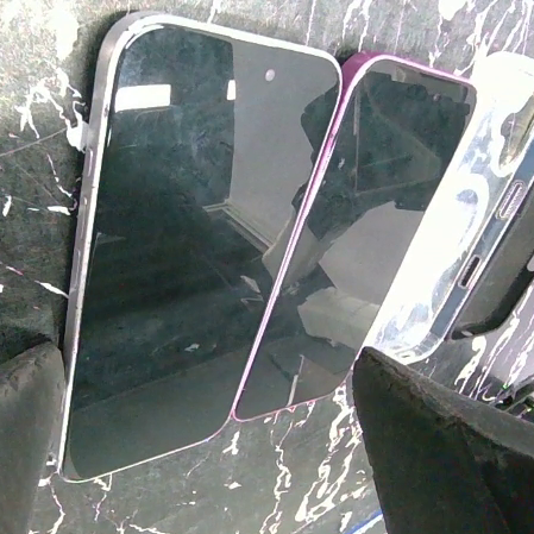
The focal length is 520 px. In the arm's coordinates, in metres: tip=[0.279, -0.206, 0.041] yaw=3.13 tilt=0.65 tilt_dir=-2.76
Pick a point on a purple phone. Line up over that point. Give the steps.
Purple phone: pixel (403, 112)
Going straight down, the gripper lands at: (175, 320)
Offset right in the picture ~ 0.087 m
Offset up in the picture ~ 0.050 m
Picture right, in the arm's axes = (cos(yaw), sin(yaw)) = (cos(3.13), sin(3.13)) = (-1.000, 0.012)
Picture up, in the arm's axes = (-sin(yaw), cos(yaw)) = (-0.012, -1.000)
Move = offset right * picture right + offset up * picture up = 0.087 * (-1.000, 0.012) + 0.050 * (-0.012, -1.000) = (-0.088, -0.049) m
Target = tip + move = (0.279, -0.206) + (-0.088, -0.049) = (0.191, -0.255) m
Distance to move = sqrt((-0.088)**2 + (-0.049)**2) = 0.101 m
Lined up to begin with (within 0.02 m)? 0.101 >= 0.02, so no
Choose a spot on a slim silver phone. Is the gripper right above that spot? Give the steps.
Slim silver phone: pixel (200, 145)
Going straight down, the gripper lands at: (175, 320)
Offset right in the picture ~ 0.010 m
Offset up in the picture ~ 0.054 m
Picture right, in the arm's axes = (cos(yaw), sin(yaw)) = (cos(3.13), sin(3.13)) = (-1.000, 0.012)
Picture up, in the arm's axes = (-sin(yaw), cos(yaw)) = (-0.012, -1.000)
Move = offset right * picture right + offset up * picture up = 0.010 * (-1.000, 0.012) + 0.054 * (-0.012, -1.000) = (-0.011, -0.054) m
Target = tip + move = (0.279, -0.206) + (-0.011, -0.054) = (0.268, -0.260) m
Distance to move = sqrt((-0.011)**2 + (-0.054)**2) = 0.055 m
Lined up (within 0.02 m)? 0.055 >= 0.02, so no
